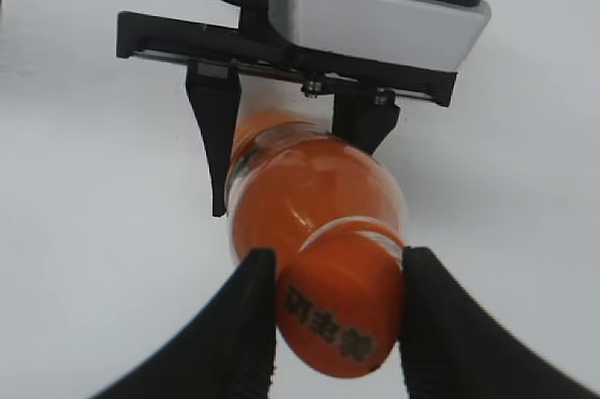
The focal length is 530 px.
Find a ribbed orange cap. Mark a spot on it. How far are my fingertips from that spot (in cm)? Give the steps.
Where the fingertips would meet: at (340, 290), depth ≈ 12.1 cm
Ribbed orange cap: at (337, 316), depth ≈ 10.3 cm
Ahead = object depth − fingertip depth = 10.3 − 12.1 = -1.8 cm
Right of the fingertips ≈ 0.0 cm
Down from the fingertips ≈ 0.1 cm
Straight-line distance = √(ahead² + right² + down²) = √((-1.8)² + 0.0² + 0.1²) = 1.8 cm
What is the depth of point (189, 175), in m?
0.34
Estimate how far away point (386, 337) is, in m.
0.10
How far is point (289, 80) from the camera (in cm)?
24.5
